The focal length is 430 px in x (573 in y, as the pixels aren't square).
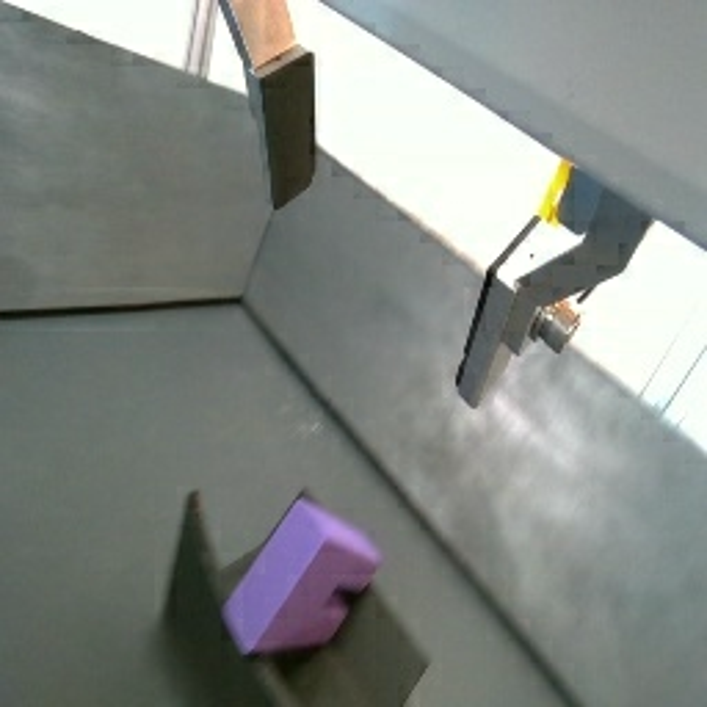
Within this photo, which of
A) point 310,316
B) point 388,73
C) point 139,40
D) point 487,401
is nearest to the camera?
point 487,401

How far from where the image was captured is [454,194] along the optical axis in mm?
574

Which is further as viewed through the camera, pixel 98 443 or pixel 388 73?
pixel 388 73

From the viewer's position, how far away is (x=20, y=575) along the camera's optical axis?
0.776ft

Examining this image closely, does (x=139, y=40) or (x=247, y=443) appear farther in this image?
(x=139, y=40)

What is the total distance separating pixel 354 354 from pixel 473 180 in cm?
24.6

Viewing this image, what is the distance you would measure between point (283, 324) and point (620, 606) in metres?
0.382

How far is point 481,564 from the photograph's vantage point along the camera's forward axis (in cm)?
37.3

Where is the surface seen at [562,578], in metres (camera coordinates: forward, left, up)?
(0.357, -0.180, -0.139)

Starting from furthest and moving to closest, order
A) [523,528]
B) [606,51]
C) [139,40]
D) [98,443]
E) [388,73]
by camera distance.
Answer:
[139,40] > [388,73] > [523,528] > [98,443] > [606,51]

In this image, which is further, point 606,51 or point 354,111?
point 354,111

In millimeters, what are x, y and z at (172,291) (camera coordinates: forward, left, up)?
(471, 188, 53)

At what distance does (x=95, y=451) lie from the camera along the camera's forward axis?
31.1 centimetres

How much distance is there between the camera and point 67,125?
40.4 centimetres

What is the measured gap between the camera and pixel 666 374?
446mm

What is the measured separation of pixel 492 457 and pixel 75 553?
334 mm

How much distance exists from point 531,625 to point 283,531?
0.257 metres

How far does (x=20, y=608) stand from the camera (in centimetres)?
22.6

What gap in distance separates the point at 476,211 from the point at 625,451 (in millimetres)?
287

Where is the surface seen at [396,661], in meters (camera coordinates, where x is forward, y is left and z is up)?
(0.262, -0.031, -0.139)

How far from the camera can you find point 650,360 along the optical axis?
0.471 m

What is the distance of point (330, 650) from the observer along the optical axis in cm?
27.2

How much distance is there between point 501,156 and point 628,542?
35.6cm
